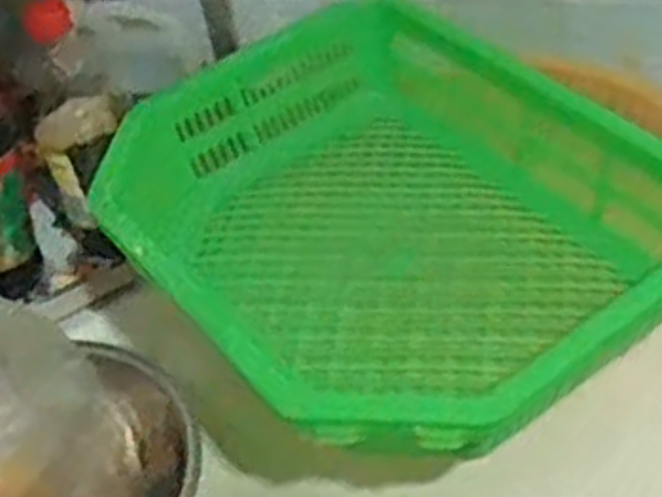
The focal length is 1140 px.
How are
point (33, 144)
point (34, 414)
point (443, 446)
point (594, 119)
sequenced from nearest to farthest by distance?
point (443, 446) → point (34, 414) → point (594, 119) → point (33, 144)

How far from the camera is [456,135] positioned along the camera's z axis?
31.77 inches

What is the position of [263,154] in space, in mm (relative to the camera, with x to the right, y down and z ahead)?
(-49, -69, 828)

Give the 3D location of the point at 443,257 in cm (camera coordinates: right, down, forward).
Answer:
(7.4, 0.6, 74.5)

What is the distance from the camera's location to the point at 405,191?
31.29 inches

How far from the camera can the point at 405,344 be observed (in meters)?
0.696

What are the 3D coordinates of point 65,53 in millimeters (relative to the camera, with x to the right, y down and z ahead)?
(-193, -141, 827)

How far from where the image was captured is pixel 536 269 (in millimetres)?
725

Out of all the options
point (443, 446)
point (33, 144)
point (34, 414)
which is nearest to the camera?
point (443, 446)

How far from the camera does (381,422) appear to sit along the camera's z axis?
22.73 inches

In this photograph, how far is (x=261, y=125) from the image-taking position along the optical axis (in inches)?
32.93

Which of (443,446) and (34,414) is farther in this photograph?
(34,414)

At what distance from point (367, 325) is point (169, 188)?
0.184m

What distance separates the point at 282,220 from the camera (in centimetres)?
78.3

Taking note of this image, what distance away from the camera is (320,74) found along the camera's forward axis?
0.847 meters

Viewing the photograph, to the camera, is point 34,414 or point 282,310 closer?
point 34,414

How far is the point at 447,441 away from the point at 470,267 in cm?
19.2

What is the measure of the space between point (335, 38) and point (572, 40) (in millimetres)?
197

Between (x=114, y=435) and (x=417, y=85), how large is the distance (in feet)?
1.062

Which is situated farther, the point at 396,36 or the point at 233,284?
the point at 396,36

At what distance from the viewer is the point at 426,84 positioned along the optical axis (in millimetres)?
821

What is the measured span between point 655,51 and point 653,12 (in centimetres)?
3.6

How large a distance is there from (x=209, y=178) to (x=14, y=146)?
0.143m
